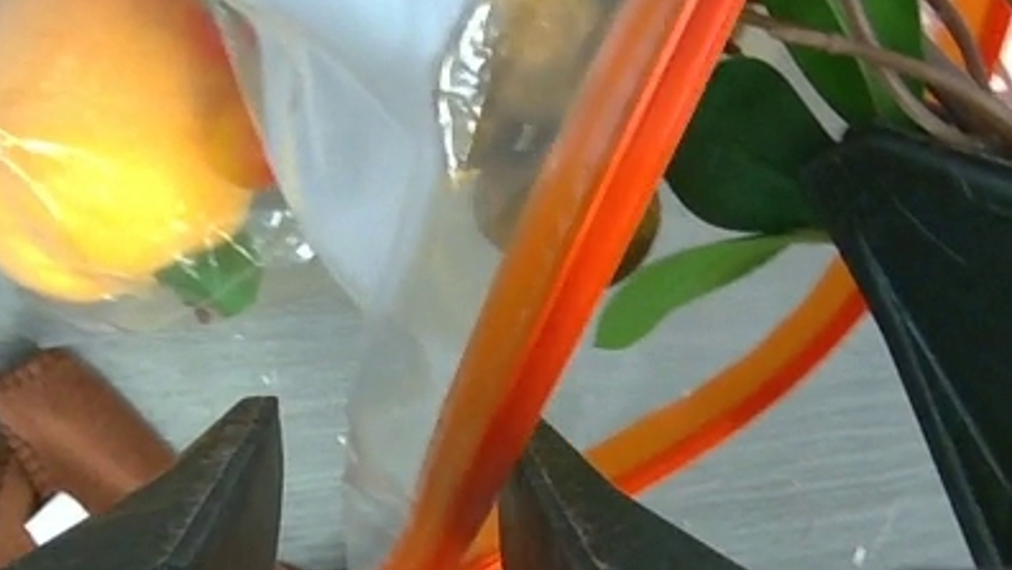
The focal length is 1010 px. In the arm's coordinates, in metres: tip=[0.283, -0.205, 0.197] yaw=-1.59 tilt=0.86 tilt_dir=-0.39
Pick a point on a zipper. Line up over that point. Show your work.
Zipper: pixel (655, 77)
Going straight down, the gripper lands at: (385, 425)
Error right in the picture: about 0.015 m
Error up in the picture: about 0.046 m
Picture right, in the arm's axes = (cos(yaw), sin(yaw)) = (cos(-1.59), sin(-1.59)) = (-0.019, -1.000)
Picture up, in the arm's axes = (-sin(yaw), cos(yaw)) = (1.000, -0.019)
Move = error right * picture right + error up * picture up = 0.015 * (-0.019, -1.000) + 0.046 * (1.000, -0.019) = (0.046, -0.016) m
Target = tip + move = (0.283, -0.205) + (0.046, -0.016) = (0.329, -0.221) m
Length of the move = sqrt(0.046^2 + (-0.016)^2) = 0.049 m
Lined up before moving (within 0.02 m)? 0.049 >= 0.02, so no
